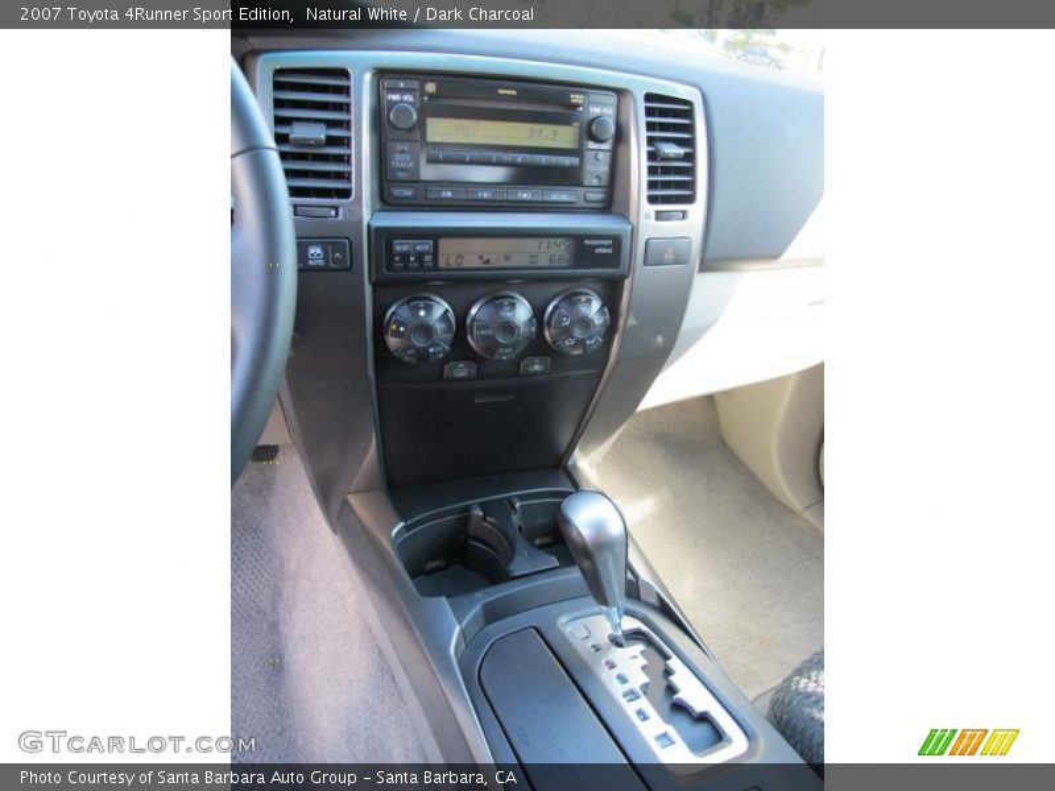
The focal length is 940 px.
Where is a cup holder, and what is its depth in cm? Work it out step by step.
Position in the image: (482, 545)
Edges: (401, 560), (559, 530)
Size in pixels = √((559 − 401)² + (560 − 530)²) = 161 px
True size ≈ 15.8 cm
Distance from the camera = focal length × true size / size in pixels = 940 × 15.8 / 161 = 92.2 cm
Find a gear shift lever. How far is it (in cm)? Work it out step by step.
Position in the image: (599, 550)
Edges: (582, 492), (623, 644)
Size in pixels = √((623 − 582)² + (644 − 492)²) = 157 px
True size ≈ 13.2 cm
Distance from the camera = focal length × true size / size in pixels = 940 × 13.2 / 157 = 79.0 cm
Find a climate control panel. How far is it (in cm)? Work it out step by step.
Position in the image: (493, 330)
Edges: (377, 335), (615, 322)
Size in pixels = √((615 − 377)² + (335 − 322)²) = 238 px
True size ≈ 20.7 cm
Distance from the camera = focal length × true size / size in pixels = 940 × 20.7 / 238 = 81.8 cm
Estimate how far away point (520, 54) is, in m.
0.769
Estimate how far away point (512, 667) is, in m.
0.793
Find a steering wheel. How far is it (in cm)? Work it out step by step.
Position in the image: (255, 272)
Edges: (231, 481), (239, 70)
Size in pixels = √((239 − 231)² + (481 − 70)²) = 411 px
True size ≈ 25.5 cm
Distance from the camera = focal length × true size / size in pixels = 940 × 25.5 / 411 = 58.3 cm
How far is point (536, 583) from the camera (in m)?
0.860
